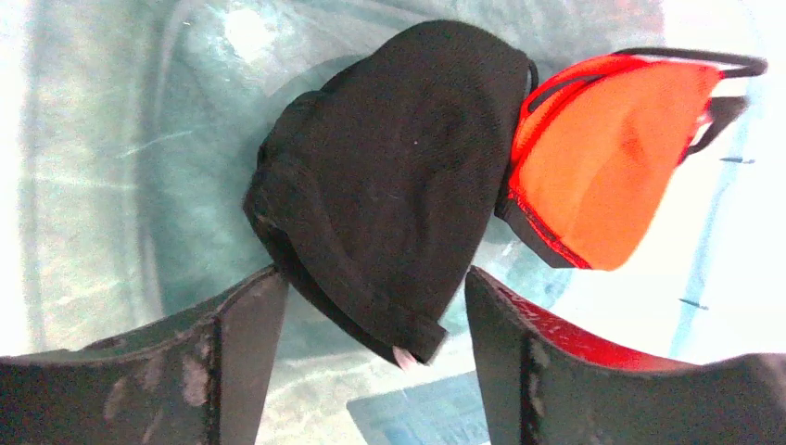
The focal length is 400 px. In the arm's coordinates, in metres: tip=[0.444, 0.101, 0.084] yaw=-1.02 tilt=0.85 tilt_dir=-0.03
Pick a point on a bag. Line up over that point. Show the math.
Bag: at (614, 116)
Spot straight below the gripper: (364, 265)
Offset right in the image ~ 0.158 m
Offset up in the image ~ 0.064 m
Image right, in the arm's axes = (cos(yaw), sin(yaw)) = (cos(-1.02), sin(-1.02)) = (0.523, -0.852)
Image up, in the arm's axes = (-sin(yaw), cos(yaw)) = (0.852, 0.523)
Move = offset right * image right + offset up * image up = 0.158 * (0.523, -0.852) + 0.064 * (0.852, 0.523) = (0.137, -0.101) m
Goal = tip + move = (0.444, 0.101) + (0.137, -0.101) = (0.581, 0.000) m
Length of the move = sqrt(0.137**2 + (-0.101)**2) = 0.170 m
Lined up to begin with (within 0.02 m)? 0.170 >= 0.02, so no
